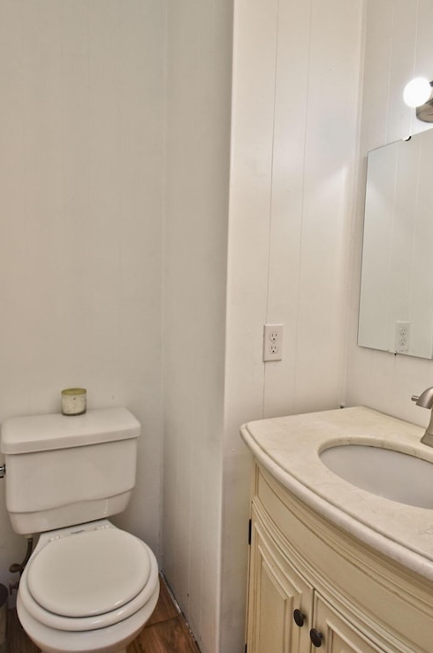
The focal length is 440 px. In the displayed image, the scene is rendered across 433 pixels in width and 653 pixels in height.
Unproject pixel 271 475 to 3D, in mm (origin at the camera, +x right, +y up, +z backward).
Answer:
(124, -333, -954)

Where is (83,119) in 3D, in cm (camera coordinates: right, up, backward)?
(-49, 77, -172)

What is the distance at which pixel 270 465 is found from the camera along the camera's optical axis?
0.93 m

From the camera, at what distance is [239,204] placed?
128cm

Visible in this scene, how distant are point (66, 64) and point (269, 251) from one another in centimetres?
106

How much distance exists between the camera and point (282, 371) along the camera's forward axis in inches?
55.1

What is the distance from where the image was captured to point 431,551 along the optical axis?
0.59 m

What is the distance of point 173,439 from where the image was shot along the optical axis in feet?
5.82

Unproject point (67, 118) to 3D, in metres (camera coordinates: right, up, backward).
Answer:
(-0.54, 0.76, -1.70)

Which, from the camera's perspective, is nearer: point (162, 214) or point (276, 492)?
point (276, 492)

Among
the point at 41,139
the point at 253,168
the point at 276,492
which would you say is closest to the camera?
the point at 276,492

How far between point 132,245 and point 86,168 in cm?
32

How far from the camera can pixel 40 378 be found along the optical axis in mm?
1700

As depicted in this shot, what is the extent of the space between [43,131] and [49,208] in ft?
0.87

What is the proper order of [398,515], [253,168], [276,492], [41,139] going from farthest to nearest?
[41,139] → [253,168] → [276,492] → [398,515]

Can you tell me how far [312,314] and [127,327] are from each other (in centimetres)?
79

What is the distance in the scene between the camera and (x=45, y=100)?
1.66 meters

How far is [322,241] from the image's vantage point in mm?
1435

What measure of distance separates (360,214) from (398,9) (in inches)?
22.7

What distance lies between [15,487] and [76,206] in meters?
1.02

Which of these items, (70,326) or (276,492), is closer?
(276,492)

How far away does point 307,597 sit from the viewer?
0.85 m

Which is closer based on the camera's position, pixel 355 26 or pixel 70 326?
pixel 355 26
